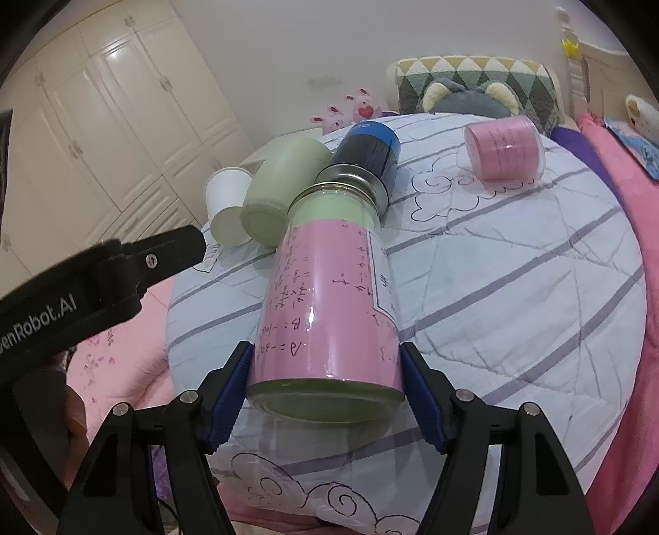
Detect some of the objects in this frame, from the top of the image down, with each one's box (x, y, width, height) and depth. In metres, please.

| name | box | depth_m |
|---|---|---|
| grey plush toy | [417, 78, 105, 40] | 0.527 |
| pink pig plush toy | [346, 88, 36, 35] | 0.767 |
| pink pig plush toy | [311, 106, 40, 29] | 0.649 |
| pink cup | [465, 115, 80, 66] | 0.154 |
| black and blue can | [315, 121, 86, 96] | 0.188 |
| light green cup | [240, 138, 92, 109] | 0.196 |
| white paper cup | [205, 167, 48, 79] | 0.252 |

